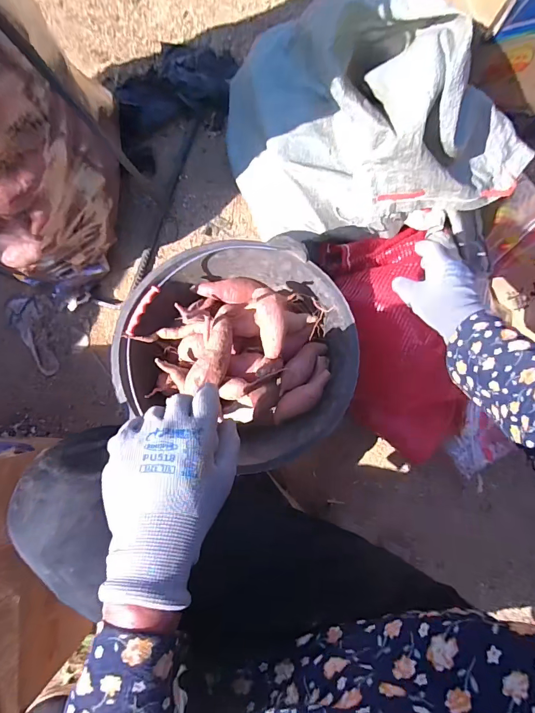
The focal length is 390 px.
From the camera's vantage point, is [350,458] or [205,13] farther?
[205,13]

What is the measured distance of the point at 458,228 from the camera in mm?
567

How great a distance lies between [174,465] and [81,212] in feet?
1.513

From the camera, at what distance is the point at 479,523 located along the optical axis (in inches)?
26.36

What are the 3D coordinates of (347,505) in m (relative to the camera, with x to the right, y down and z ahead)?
(0.133, 0.250, 0.658)

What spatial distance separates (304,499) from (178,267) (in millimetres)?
429

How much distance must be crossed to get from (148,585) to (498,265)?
2.317 feet

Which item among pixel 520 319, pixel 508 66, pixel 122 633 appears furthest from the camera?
pixel 520 319

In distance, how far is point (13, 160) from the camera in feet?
1.455

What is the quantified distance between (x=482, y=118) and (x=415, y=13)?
0.155m

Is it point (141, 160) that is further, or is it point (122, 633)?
point (141, 160)

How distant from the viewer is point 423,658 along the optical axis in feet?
0.637

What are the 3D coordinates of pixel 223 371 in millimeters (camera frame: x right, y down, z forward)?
(-55, 19, 498)

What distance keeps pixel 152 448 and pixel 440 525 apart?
1.906ft

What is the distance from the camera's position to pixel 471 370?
0.379 metres

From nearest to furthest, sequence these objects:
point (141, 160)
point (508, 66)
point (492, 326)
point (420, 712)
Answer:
1. point (420, 712)
2. point (492, 326)
3. point (508, 66)
4. point (141, 160)

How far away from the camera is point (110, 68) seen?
28.65 inches

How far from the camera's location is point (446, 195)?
52.7 centimetres

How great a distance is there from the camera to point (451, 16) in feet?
1.387

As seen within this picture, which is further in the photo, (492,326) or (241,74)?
(241,74)

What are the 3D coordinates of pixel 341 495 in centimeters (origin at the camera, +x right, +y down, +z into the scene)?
(12.3, 23.2, 65.9)

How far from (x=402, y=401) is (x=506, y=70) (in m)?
0.450

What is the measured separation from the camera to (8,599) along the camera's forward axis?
42.3cm
